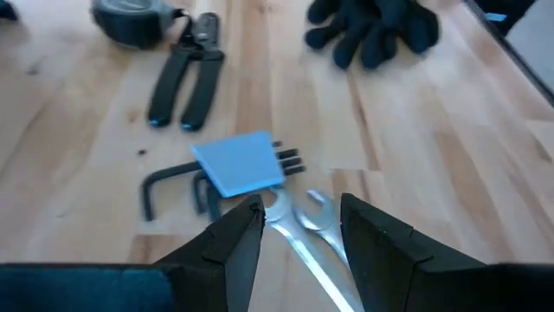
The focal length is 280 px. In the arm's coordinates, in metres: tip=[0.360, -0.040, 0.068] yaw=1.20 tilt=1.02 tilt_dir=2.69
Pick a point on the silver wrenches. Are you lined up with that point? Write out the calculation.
Silver wrenches: at (325, 227)
Spot straight below the gripper: (280, 267)
Gap right in the picture ≈ 0.031 m
Gap up in the picture ≈ 0.026 m
Picture right, in the arm's axes = (cos(yaw), sin(yaw)) = (cos(1.20), sin(1.20)) = (0.362, 0.932)
Picture up, in the arm's axes = (-sin(yaw), cos(yaw)) = (-0.932, 0.362)
Move = gap right * picture right + gap up * picture up = 0.031 * (0.362, 0.932) + 0.026 * (-0.932, 0.362) = (-0.013, 0.038) m
Goal = tip + move = (0.360, -0.040) + (-0.013, 0.038) = (0.347, -0.002) m
Distance to move = sqrt((-0.013)^2 + 0.038^2) = 0.040 m
Lined up (within 0.02 m)? 0.040 >= 0.02, so no
